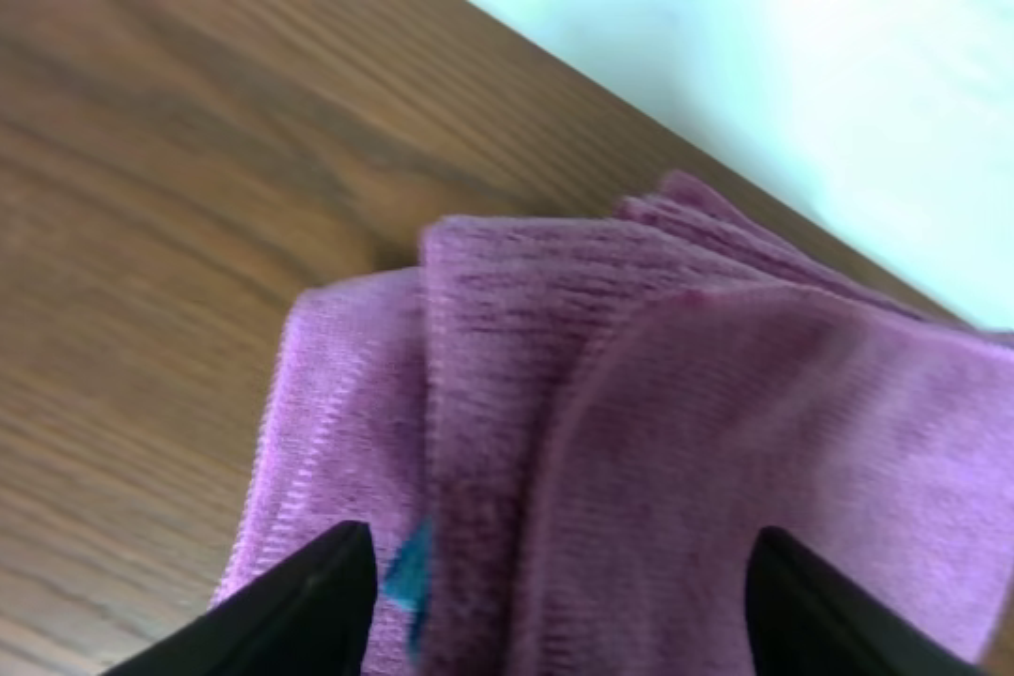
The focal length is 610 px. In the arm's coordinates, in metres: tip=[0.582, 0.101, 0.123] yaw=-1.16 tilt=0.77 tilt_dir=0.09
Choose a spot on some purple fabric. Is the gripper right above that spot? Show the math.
Purple fabric: pixel (842, 402)
Where the gripper would land: (550, 554)
Offset right in the image ≈ 0.066 m
Offset up in the image ≈ 0.028 m
Image right, in the arm's axes = (cos(yaw), sin(yaw)) = (cos(-1.16), sin(-1.16)) = (0.399, -0.917)
Image up, in the arm's axes = (-sin(yaw), cos(yaw)) = (0.917, 0.399)
Move = offset right × image right + offset up × image up = 0.066 × (0.399, -0.917) + 0.028 × (0.917, 0.399) = (0.052, -0.049) m
Target = tip + move = (0.582, 0.101) + (0.052, -0.049) = (0.634, 0.052) m
Distance to move = √(0.052² + (-0.049)²) = 0.071 m
Lined up (within 0.02 m)? 0.071 ≥ 0.02, so no
